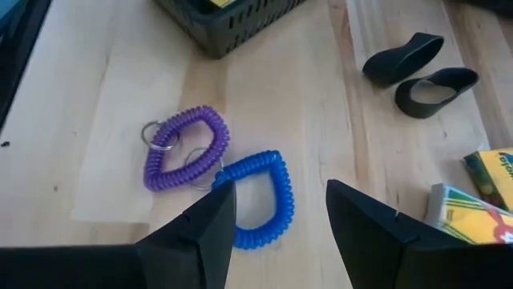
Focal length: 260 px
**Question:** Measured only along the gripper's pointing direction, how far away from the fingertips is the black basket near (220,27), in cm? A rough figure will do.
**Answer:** Around 6 cm to go.

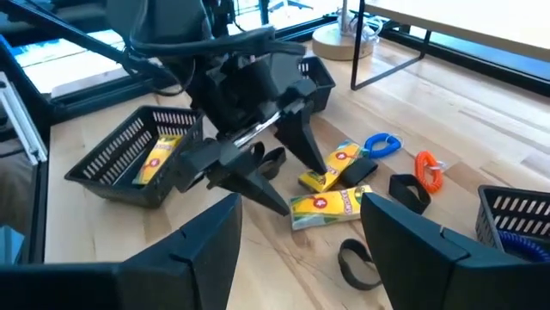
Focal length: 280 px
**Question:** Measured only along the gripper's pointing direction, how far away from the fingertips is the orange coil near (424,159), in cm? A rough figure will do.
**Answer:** Around 24 cm to go.

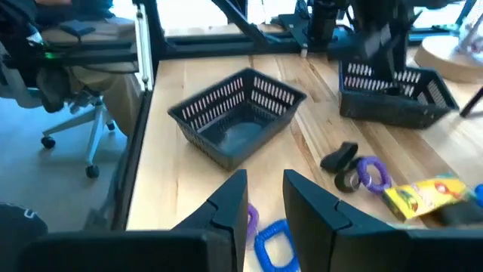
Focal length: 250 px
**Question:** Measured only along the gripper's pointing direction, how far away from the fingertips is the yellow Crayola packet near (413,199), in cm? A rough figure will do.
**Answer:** Around 13 cm to go.

